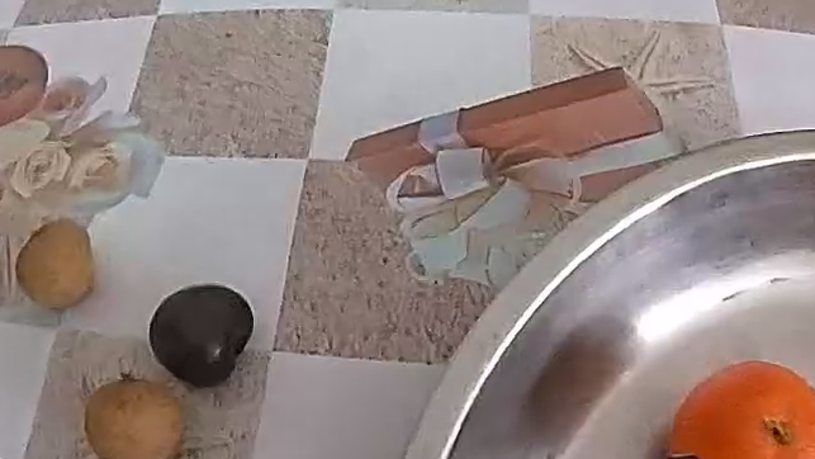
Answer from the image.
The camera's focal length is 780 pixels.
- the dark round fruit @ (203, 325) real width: 25 millimetres
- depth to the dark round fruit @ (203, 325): 194 millimetres
